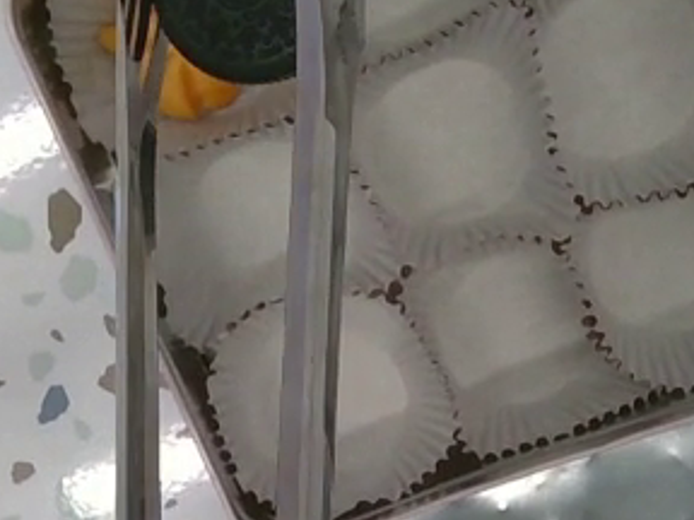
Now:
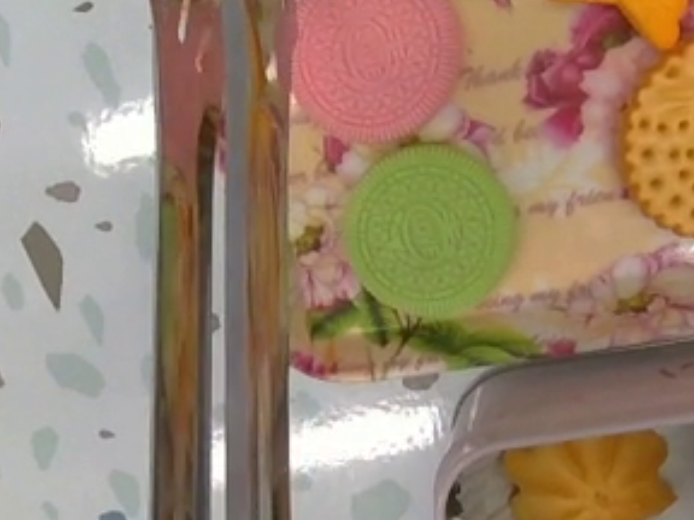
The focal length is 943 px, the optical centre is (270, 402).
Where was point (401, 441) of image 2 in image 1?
hidden
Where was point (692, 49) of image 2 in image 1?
out of view
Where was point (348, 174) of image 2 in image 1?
out of view
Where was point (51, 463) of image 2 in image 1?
out of view
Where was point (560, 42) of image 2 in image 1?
out of view
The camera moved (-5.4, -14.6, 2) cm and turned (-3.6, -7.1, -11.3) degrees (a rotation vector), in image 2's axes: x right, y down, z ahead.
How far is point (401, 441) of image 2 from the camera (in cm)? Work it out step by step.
In image 1: hidden, so can't triangulate
Depth ~ 27.5 cm
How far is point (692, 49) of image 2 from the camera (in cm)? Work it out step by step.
In image 1: out of view, so can't triangulate
Depth ~ 20.7 cm
